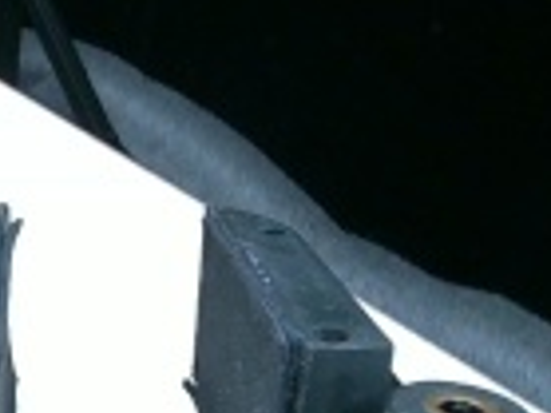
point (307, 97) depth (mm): 1230
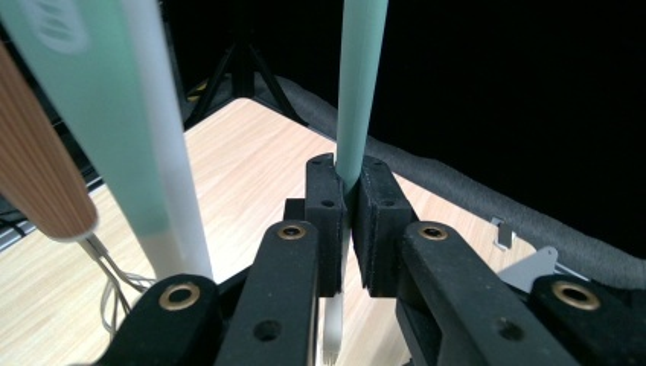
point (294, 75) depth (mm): 1411
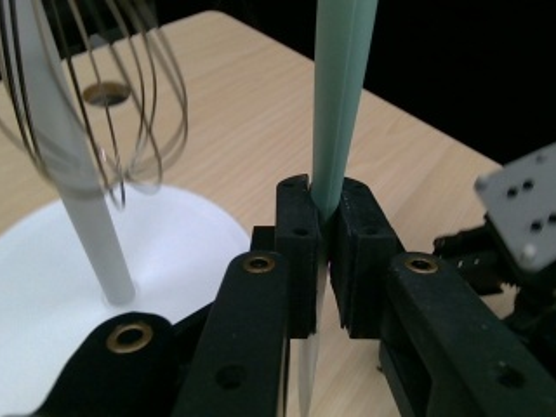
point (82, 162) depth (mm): 176
